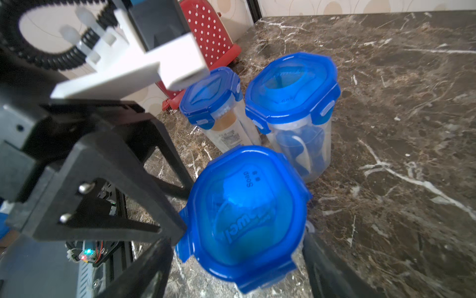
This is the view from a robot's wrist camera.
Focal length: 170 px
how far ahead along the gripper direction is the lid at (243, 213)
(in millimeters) 18 millimeters
